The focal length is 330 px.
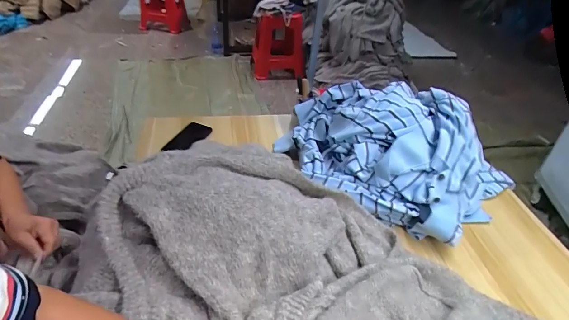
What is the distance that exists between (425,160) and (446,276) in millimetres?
274

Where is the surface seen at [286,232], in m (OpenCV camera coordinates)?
(0.002, 0.112, 0.518)

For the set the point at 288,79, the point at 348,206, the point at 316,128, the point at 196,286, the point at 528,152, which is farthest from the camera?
the point at 288,79

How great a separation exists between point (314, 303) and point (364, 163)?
0.394m

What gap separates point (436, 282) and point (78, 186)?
50.48 inches

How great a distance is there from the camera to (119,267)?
0.477 metres

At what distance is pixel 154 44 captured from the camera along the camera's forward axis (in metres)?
2.495

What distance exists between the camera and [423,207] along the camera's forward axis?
0.737 meters

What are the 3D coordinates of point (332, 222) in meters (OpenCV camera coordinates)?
(0.084, 0.109, 0.587)

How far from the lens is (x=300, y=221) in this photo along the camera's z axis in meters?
0.549

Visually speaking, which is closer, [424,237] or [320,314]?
[320,314]

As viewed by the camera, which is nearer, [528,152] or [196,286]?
[196,286]

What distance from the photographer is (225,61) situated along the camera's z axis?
264.2 centimetres

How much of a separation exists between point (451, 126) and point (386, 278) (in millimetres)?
418

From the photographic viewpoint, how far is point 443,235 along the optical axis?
718mm

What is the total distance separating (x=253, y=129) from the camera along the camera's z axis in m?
1.093

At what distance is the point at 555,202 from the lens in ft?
5.268

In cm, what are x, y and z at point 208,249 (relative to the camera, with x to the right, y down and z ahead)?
(-10.9, 12.9, 48.3)

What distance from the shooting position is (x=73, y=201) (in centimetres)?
122.1

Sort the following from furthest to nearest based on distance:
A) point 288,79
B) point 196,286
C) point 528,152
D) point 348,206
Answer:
point 288,79 → point 528,152 → point 348,206 → point 196,286

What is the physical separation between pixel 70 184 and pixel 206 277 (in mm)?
1122

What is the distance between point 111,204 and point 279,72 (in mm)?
2233
